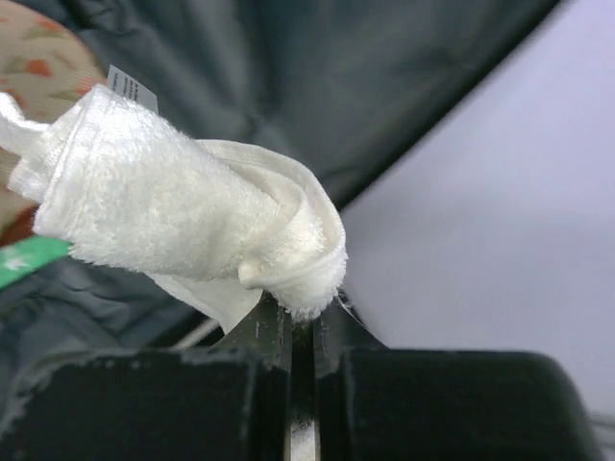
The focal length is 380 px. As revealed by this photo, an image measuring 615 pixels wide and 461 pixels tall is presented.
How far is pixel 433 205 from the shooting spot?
17.43 inches

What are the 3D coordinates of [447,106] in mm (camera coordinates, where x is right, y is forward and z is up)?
(116, 319, 110)

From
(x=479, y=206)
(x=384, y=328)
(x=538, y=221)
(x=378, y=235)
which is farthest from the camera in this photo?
(x=384, y=328)

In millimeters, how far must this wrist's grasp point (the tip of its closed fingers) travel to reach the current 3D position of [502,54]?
252

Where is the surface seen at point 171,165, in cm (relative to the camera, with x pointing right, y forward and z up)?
(-3.4, 9.2, 1.7)

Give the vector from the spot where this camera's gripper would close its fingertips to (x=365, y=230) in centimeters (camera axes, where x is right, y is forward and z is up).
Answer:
(8.0, 39.5, 2.6)

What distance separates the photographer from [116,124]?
0.089 meters

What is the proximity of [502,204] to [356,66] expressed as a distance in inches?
7.99

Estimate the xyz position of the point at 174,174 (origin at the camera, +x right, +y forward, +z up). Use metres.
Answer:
(-0.033, 0.092, 0.015)

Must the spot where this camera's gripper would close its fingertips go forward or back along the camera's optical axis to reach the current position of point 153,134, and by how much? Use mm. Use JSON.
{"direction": "back", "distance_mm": 57}

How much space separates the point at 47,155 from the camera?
85 mm

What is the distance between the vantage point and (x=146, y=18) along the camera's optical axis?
1.406ft

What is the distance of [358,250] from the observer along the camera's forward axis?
0.578 meters

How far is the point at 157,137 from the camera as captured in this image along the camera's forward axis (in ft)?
0.303

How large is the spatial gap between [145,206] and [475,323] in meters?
0.501

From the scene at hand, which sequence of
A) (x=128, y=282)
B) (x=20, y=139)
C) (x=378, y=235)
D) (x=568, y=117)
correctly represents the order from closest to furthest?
1. (x=20, y=139)
2. (x=568, y=117)
3. (x=128, y=282)
4. (x=378, y=235)

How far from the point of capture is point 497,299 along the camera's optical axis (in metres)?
0.455

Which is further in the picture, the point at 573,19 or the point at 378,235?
the point at 378,235

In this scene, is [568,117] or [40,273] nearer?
[568,117]

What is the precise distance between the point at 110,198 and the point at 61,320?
390 mm

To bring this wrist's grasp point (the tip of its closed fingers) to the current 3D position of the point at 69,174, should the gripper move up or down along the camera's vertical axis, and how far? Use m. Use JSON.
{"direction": "up", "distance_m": 0.033}

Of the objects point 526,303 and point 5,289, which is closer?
point 5,289

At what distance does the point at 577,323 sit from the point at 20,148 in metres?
0.488

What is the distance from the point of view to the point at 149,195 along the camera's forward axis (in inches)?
3.53

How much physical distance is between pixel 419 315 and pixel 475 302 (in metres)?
0.104

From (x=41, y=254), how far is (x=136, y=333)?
4.74 inches

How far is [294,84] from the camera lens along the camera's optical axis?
1.353 feet
